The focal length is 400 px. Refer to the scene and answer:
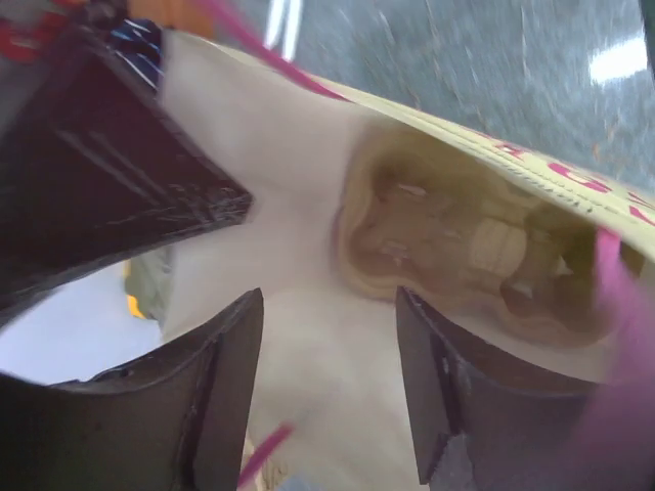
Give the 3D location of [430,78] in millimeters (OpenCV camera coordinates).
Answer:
(86, -150, 355)

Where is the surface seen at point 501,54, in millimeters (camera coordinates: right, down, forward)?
(136, -155, 320)

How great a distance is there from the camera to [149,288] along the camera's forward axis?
1.981 ft

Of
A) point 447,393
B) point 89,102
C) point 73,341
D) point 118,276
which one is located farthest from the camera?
point 118,276

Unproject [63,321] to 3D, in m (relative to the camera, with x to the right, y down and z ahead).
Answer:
(-0.405, 0.112, 0.596)

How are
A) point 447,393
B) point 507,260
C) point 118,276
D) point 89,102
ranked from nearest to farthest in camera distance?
point 447,393 → point 89,102 → point 507,260 → point 118,276

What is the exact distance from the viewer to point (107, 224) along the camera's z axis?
0.118 metres

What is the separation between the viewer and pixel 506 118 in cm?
32.6

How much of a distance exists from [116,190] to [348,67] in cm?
33.4

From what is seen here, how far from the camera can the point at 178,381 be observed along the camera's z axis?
0.230ft

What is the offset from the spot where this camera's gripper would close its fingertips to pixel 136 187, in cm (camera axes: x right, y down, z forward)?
(-5.9, -3.7, -2.6)

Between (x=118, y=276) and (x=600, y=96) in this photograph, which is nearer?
(x=600, y=96)

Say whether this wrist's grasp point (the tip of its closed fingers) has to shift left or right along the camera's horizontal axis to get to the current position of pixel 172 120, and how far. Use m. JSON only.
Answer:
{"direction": "left", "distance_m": 0.050}

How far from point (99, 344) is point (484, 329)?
1.966 feet

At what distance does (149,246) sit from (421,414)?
0.097 m

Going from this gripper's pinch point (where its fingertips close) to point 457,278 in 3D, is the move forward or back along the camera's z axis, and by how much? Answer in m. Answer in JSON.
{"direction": "forward", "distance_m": 0.124}

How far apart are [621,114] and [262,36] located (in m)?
0.363

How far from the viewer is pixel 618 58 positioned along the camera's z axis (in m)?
0.279

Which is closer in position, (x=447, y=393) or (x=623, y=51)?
(x=447, y=393)

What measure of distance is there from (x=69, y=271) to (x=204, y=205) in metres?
0.050

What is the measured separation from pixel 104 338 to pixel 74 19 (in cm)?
65.8

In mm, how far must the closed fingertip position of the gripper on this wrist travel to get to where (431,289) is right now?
141

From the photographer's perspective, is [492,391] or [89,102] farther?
[89,102]

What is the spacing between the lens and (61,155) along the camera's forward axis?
10.2 cm

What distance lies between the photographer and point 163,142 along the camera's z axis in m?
0.128

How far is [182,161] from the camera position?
0.136 metres

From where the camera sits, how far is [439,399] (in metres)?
0.089
